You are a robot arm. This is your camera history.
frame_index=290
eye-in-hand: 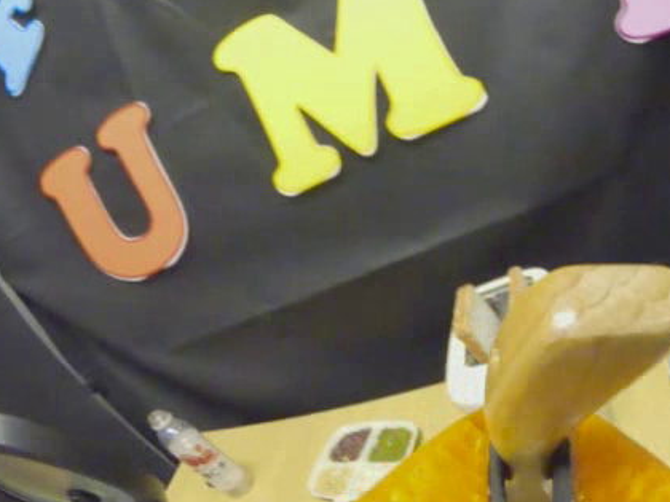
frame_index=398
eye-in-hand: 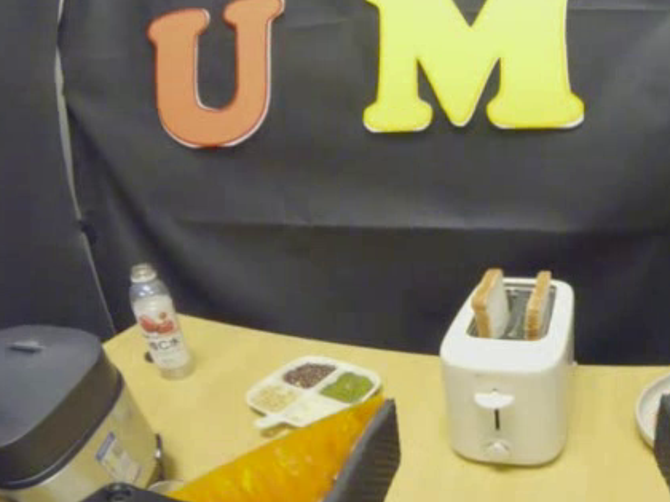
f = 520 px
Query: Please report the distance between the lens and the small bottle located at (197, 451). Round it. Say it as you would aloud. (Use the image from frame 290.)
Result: seventy centimetres
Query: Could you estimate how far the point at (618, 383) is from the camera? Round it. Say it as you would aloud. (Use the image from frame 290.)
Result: eight centimetres
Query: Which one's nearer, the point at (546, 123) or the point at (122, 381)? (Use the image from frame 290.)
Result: the point at (546, 123)
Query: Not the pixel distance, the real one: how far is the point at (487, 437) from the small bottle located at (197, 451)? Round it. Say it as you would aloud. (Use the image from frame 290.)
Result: sixty-nine centimetres
